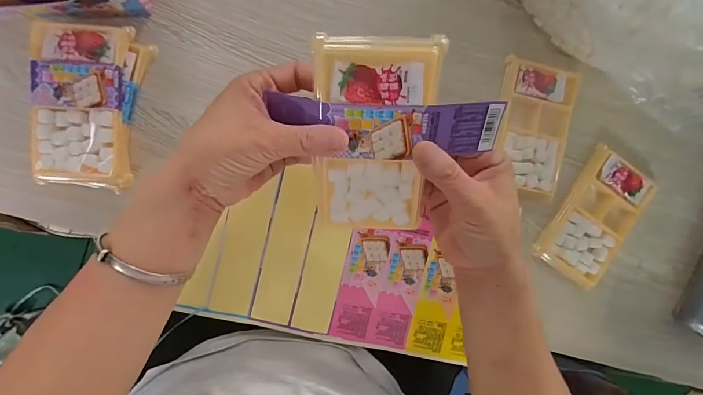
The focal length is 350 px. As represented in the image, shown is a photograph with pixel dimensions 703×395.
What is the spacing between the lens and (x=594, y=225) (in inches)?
14.54

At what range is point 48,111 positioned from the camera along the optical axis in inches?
11.67

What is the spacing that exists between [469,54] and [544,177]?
150 millimetres

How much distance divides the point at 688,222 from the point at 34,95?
0.657 metres

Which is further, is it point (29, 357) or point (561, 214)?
point (561, 214)

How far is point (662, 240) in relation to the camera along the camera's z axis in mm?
388

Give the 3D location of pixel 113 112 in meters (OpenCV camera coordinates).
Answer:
(-0.202, -0.072, 0.300)

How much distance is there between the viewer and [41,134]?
0.977 ft

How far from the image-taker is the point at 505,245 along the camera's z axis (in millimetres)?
235

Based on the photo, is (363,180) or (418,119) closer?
(418,119)

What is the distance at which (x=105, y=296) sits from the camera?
22.7 centimetres

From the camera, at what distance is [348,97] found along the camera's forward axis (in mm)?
217

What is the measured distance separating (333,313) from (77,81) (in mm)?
303

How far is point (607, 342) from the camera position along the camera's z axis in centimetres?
38.2

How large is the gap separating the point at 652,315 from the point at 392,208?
0.351 meters

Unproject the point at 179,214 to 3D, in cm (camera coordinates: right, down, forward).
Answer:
(-11.1, 1.1, 22.8)

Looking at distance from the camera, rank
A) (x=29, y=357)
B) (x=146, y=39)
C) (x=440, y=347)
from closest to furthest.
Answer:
(x=29, y=357) < (x=146, y=39) < (x=440, y=347)

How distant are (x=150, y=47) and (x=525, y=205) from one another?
15.62 inches

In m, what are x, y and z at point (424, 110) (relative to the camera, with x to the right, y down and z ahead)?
(0.045, -0.054, 0.219)

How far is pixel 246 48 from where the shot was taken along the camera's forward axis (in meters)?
0.343

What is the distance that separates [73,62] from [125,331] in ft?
0.748

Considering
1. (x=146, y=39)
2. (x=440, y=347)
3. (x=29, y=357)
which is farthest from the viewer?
(x=440, y=347)
